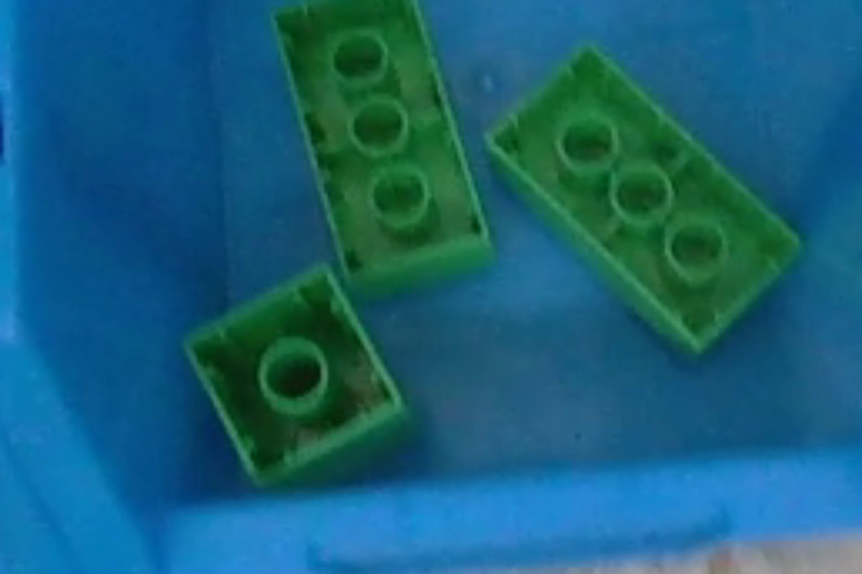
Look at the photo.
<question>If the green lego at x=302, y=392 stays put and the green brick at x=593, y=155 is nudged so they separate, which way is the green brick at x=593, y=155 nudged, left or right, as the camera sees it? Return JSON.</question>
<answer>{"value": "right"}</answer>
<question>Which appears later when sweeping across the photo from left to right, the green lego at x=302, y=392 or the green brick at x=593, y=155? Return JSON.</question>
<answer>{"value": "the green brick"}</answer>
